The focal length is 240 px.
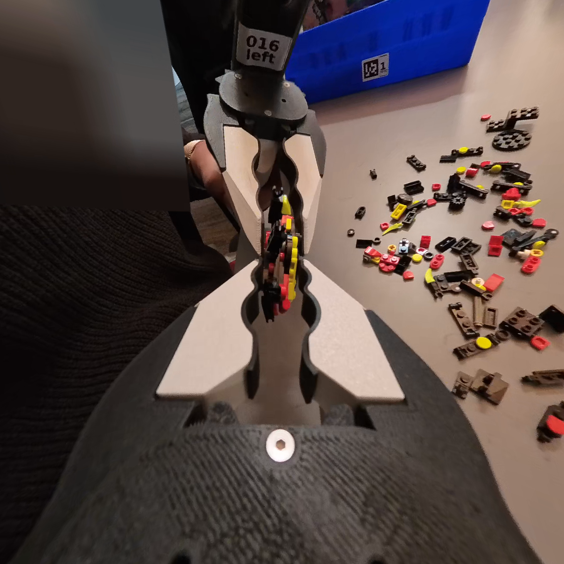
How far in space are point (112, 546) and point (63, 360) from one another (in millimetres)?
155

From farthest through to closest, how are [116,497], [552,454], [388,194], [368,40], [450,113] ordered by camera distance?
[368,40] → [450,113] → [388,194] → [552,454] → [116,497]

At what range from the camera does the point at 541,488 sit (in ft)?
0.43

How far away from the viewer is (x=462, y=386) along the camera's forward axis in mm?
159

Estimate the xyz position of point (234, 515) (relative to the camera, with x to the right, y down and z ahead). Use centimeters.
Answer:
(-0.8, 4.0, 4.1)

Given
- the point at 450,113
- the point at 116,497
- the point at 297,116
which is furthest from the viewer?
the point at 450,113

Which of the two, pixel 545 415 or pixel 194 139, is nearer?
pixel 545 415

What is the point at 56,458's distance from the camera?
132mm

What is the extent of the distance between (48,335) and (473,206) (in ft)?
1.17

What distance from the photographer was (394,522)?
0.04 meters

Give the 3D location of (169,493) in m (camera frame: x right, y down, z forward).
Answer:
(-0.021, 0.039, 0.043)

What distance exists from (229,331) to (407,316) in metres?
0.17

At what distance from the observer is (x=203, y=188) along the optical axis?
289 millimetres

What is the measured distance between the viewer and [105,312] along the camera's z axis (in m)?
0.18

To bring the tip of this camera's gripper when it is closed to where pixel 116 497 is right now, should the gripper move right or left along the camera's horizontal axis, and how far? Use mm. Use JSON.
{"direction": "left", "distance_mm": 30}

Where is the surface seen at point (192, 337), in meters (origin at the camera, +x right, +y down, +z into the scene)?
(-0.031, 0.019, 0.081)

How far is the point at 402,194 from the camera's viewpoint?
26.2 cm

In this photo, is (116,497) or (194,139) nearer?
(116,497)

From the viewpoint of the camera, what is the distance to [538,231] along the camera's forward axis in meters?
0.20

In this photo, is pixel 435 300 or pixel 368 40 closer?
pixel 435 300

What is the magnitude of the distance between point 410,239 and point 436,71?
1.113 ft

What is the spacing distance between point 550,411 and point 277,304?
17.4 cm

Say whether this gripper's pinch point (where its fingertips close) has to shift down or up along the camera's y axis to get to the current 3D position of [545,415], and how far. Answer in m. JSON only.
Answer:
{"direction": "down", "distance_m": 0.094}

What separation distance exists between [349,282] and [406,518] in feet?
0.67

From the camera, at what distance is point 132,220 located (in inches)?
8.15

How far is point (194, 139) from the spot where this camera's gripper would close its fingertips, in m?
0.23

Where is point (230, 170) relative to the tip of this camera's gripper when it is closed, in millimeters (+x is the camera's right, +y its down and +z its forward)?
(-36, -63, 12)
